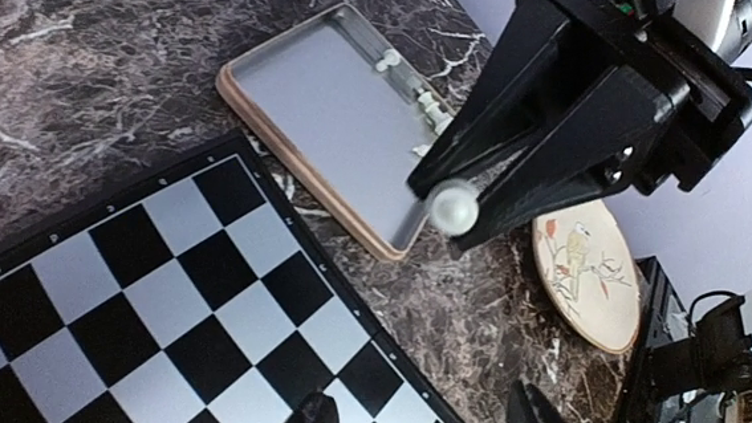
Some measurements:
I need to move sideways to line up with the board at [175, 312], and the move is 11 cm to the left.
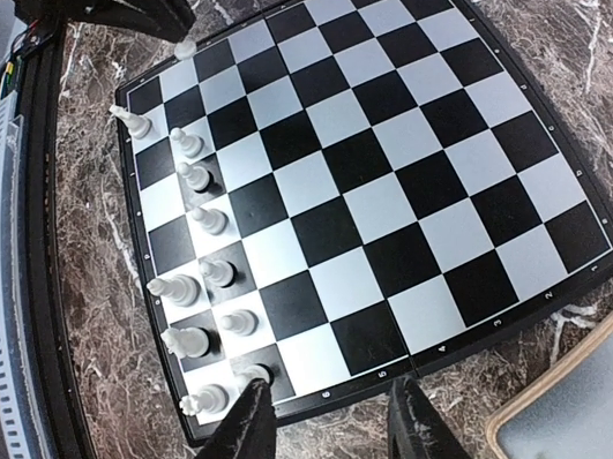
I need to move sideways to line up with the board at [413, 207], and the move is 4 cm to the right.
